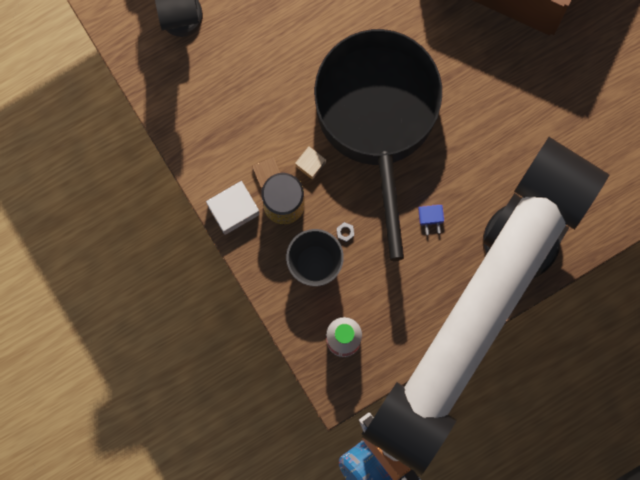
Question: Could you check if the can at <283, 198> is closer to the camera than 200 cm? Answer yes or no.
Answer: No.

Question: Could you check if the cup at <315, 257> is closer to the camera than 500 cm? Answer yes or no.
Answer: Yes.

Question: Could you check if the bottle at <344, 337> is closer to the camera than 480 cm? Answer yes or no.
Answer: Yes.

Question: Could you check if the point at <353, 2> is closer to the camera than 280 cm? Answer yes or no.
Answer: No.

